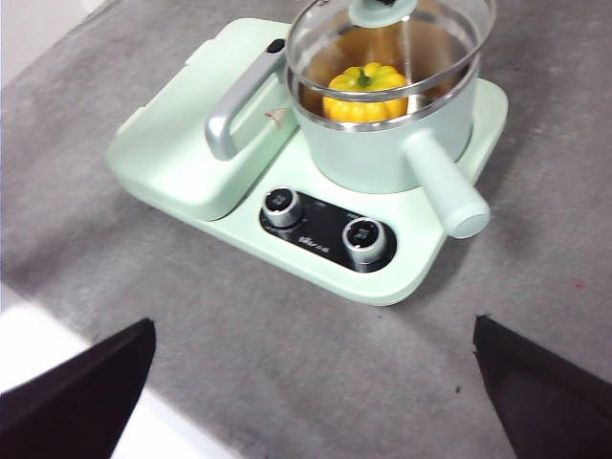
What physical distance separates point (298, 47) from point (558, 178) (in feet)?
0.888

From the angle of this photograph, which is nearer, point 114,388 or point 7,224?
point 114,388

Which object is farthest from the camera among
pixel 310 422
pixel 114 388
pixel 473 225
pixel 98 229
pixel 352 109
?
pixel 98 229

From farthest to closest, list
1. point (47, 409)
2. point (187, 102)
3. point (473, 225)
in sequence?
point (187, 102)
point (473, 225)
point (47, 409)

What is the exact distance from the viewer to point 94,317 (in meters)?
0.448

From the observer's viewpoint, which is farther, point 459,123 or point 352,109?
point 352,109

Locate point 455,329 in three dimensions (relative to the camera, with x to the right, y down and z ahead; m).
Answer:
(0.117, 0.084, 0.357)

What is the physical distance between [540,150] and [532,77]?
108mm

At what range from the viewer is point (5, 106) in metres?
0.731

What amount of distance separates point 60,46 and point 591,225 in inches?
35.17

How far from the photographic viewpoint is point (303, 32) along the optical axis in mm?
374

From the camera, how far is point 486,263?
0.382 meters

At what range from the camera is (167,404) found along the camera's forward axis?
14.97 inches

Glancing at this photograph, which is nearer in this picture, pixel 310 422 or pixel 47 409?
pixel 47 409

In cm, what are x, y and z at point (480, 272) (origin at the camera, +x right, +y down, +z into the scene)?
(14.6, 3.8, 37.9)

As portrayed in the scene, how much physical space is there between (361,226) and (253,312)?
14.1cm

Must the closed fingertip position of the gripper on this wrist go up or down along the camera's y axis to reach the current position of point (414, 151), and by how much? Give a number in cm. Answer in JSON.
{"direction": "up", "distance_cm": 8.7}

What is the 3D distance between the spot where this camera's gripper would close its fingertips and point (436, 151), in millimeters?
231

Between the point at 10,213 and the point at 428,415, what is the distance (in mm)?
568

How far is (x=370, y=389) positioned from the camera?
34.6 cm

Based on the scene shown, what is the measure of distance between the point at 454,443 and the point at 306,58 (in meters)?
0.332

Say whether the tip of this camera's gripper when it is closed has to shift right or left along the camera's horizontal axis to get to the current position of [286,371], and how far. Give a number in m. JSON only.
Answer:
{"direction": "left", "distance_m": 0.024}

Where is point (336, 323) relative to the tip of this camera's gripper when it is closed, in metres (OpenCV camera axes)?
(0.019, 0.055, 0.260)

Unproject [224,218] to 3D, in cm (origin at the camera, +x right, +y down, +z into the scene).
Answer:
(-8.5, -0.9, 40.8)

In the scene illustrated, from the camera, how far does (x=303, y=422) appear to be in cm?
34.5

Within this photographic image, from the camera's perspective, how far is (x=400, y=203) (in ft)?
1.217

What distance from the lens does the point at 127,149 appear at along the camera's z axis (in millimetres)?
444
